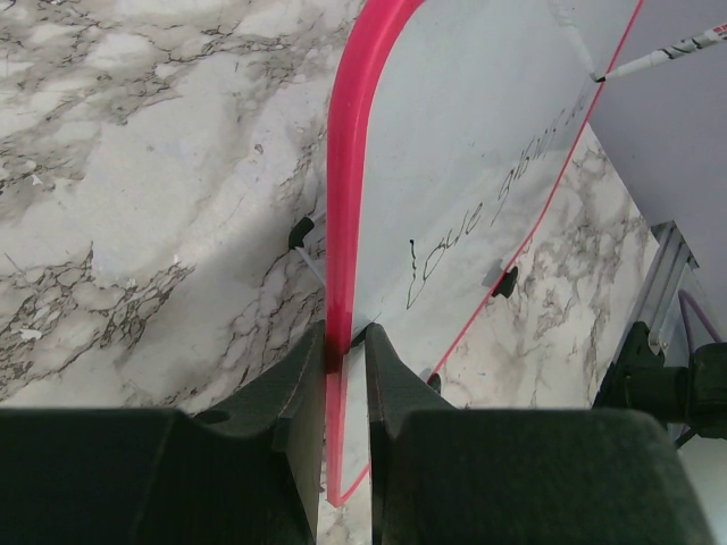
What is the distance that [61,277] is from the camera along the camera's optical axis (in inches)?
9.64

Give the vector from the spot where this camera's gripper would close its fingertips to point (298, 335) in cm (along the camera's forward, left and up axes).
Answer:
(16.7, 4.2, -2.2)

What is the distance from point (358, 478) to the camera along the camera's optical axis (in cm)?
27.9

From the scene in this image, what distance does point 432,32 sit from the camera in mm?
88

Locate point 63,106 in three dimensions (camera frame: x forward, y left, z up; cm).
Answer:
(26.1, 18.1, 10.2)

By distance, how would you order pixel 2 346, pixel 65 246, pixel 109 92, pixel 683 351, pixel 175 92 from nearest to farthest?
1. pixel 2 346
2. pixel 65 246
3. pixel 109 92
4. pixel 175 92
5. pixel 683 351

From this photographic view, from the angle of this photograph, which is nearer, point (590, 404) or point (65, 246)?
point (65, 246)

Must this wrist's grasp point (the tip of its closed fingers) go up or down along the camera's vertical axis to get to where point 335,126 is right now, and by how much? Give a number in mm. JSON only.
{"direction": "up", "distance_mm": 47}

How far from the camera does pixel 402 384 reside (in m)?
0.092

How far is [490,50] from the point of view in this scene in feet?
0.392

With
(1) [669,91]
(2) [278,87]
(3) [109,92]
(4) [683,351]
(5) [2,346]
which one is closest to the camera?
(5) [2,346]

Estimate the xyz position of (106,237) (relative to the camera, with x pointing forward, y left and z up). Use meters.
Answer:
(0.261, 0.154, 0.024)

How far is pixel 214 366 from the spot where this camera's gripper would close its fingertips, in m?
0.164

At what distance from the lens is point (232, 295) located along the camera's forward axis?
0.970 feet

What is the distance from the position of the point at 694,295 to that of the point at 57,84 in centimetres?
83.6

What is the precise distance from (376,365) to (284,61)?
32.4cm

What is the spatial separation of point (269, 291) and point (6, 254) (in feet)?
0.484

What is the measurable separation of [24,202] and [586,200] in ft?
1.905

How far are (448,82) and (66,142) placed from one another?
251 millimetres

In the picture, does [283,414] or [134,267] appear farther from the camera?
[134,267]

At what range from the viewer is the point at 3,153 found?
0.241m

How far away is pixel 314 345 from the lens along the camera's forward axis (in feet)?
0.390

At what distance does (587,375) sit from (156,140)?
484 millimetres

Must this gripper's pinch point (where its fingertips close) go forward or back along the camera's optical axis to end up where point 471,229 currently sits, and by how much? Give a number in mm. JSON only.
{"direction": "forward", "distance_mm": 59}

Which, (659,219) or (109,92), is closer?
(109,92)

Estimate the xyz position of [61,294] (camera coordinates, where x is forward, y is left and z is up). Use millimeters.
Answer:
(243, 169, -9)

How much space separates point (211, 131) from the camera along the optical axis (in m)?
0.310
